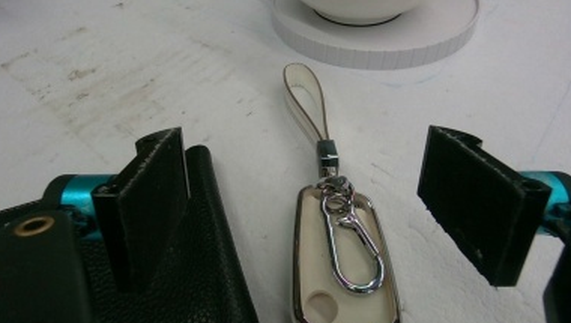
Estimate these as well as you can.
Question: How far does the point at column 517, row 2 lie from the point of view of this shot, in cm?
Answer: 28.6 centimetres

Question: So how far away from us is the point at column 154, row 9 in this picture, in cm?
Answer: 30.9 centimetres

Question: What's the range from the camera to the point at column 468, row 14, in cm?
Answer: 25.2 centimetres

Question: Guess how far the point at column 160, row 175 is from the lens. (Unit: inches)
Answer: 3.5 inches

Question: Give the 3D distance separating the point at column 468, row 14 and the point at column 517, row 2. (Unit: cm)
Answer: 7.4 centimetres

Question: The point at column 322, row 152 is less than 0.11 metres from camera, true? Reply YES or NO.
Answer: NO

